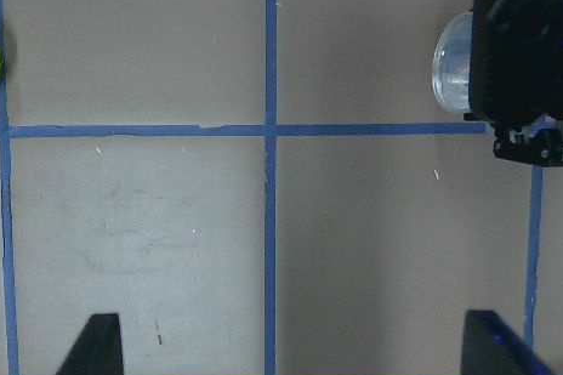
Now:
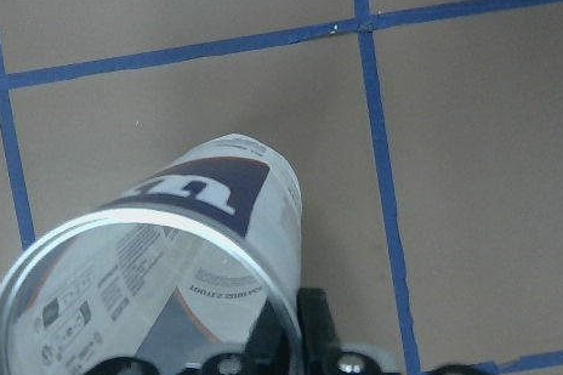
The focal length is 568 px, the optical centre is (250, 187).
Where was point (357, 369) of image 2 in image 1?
on the gripper
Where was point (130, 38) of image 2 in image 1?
out of view
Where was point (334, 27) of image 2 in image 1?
out of view
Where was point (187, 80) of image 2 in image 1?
out of view
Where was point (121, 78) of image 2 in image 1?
out of view
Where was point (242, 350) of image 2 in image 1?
on the gripper
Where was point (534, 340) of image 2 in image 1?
out of view
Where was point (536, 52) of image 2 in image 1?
out of view
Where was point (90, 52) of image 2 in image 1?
out of view
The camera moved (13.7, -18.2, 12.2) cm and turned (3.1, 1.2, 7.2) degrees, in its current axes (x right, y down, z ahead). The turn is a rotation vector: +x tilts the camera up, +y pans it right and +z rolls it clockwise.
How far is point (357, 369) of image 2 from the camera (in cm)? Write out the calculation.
Same point in image 1: it moves with the camera, so can't triangulate
Depth ≈ 11.1 cm
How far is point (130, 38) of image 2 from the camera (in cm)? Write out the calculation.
Same point in image 1: out of view, so can't triangulate
Depth ≈ 37.4 cm
